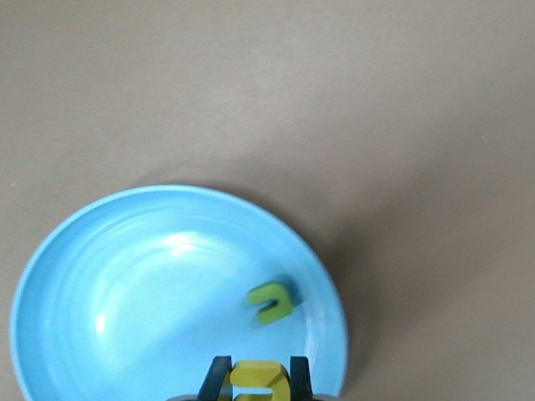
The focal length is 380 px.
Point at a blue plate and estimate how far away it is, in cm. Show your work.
Location: (132, 293)
Endpoints: (11, 325), (328, 277)
Apparent size = sqrt((328 - 11)**2 + (325 - 277)**2) = 321 px
Physical size ~ 18.5 cm
Depth = focal length * physical size / apparent size = 380 * 18.5 / 321 = 21.9 cm
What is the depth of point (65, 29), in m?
0.212
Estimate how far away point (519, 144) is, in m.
0.227
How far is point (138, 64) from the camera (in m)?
0.216
